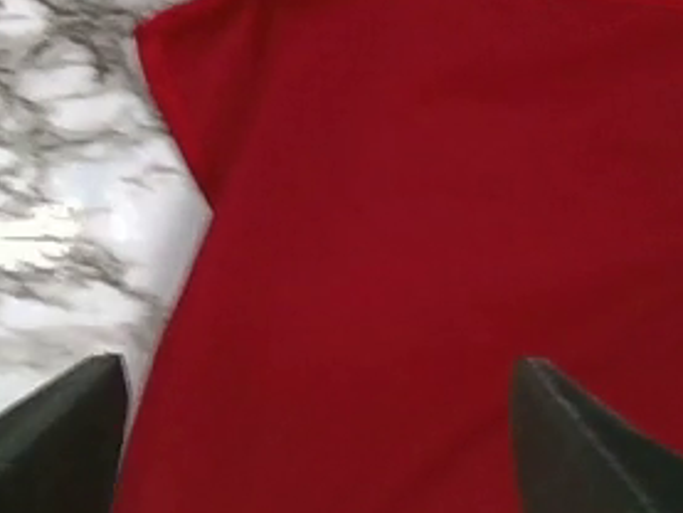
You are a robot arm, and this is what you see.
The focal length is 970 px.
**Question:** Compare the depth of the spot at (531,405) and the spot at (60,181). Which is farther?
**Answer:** the spot at (60,181)

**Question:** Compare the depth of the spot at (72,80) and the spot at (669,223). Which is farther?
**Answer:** the spot at (669,223)

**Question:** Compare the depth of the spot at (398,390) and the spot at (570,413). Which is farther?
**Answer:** the spot at (398,390)

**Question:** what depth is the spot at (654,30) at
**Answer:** 399 mm

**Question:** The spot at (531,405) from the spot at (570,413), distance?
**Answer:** 21 mm

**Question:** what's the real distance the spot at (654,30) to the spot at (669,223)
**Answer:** 80 mm

